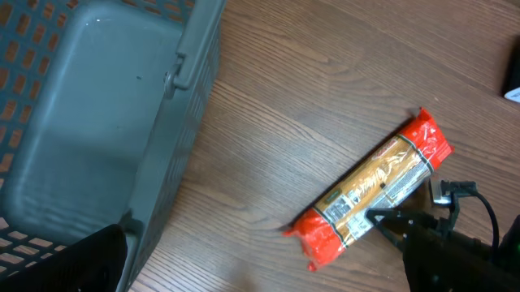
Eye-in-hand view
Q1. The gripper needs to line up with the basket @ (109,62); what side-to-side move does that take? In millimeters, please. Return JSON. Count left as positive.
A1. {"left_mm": 240}

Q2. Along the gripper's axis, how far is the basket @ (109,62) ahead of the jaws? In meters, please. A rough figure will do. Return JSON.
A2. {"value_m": 0.36}

